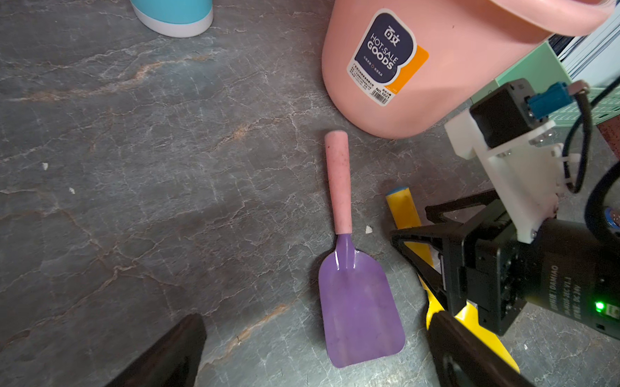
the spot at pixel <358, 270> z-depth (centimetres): 23
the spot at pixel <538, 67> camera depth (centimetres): 34
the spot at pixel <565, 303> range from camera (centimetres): 13
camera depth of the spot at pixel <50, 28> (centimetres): 24
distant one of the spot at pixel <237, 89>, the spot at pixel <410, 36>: spot at pixel <237, 89>
